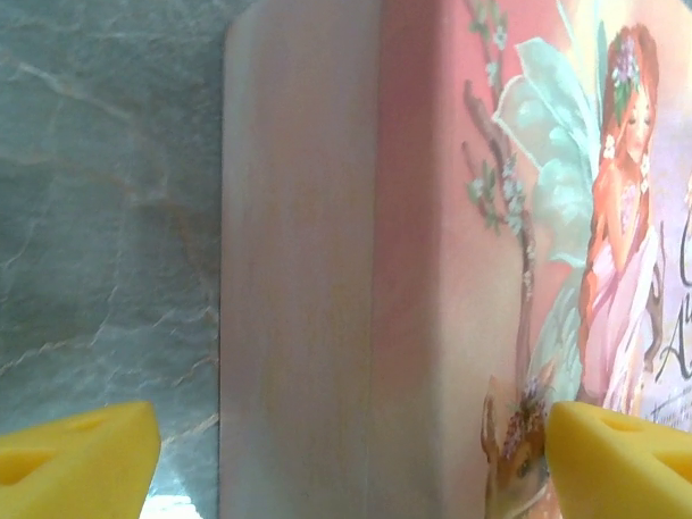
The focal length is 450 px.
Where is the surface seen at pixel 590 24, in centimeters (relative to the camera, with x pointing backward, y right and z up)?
(-8.9, 4.9, 4.7)

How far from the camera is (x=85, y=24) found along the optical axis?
107 millimetres

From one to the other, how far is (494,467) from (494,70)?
2.66 inches

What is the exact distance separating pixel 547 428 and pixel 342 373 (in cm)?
4.6

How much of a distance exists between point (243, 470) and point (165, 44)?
0.12 meters

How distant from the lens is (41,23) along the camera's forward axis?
10.2 cm

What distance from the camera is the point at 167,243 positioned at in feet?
0.41

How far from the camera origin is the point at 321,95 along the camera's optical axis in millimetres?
85

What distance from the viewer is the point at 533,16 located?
3.04 inches

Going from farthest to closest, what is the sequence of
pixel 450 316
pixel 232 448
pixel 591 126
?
1. pixel 232 448
2. pixel 591 126
3. pixel 450 316

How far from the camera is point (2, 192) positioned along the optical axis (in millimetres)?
100

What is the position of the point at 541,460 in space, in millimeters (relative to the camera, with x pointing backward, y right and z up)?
(-91, 40, -41)

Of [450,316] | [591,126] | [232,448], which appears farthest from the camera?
[232,448]

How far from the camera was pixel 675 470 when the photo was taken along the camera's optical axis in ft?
0.23

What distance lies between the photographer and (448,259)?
0.07 m

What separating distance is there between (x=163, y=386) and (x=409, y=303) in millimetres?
89

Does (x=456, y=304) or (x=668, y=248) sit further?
(x=668, y=248)

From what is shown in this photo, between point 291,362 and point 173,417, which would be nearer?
point 291,362

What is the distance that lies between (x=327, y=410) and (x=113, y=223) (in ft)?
0.24

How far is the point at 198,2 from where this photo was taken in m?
0.12

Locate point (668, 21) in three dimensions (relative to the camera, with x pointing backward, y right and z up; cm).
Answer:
(-11.5, 8.3, 6.1)

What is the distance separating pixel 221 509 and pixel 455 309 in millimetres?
113
